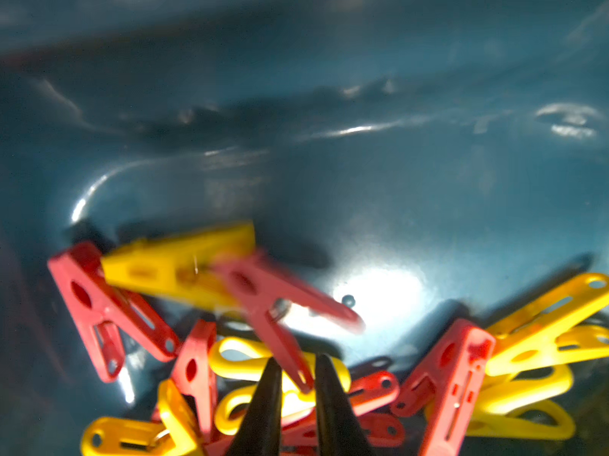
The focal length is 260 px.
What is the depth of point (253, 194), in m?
0.095
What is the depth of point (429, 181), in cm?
9.4
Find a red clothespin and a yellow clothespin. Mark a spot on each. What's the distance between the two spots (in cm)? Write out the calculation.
Red clothespin: at (104, 309), depth ≈ 9.5 cm
Yellow clothespin: at (157, 268), depth ≈ 9.1 cm
Difference in the image plane ≈ 2.7 cm
Depth difference = 9.5 − 9.1 = 0.4 cm
Straight-line distance = √(difference in the image plane² + depth difference²) = √(2.7² + 0.4²) = 2.7 cm
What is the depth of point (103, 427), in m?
0.096
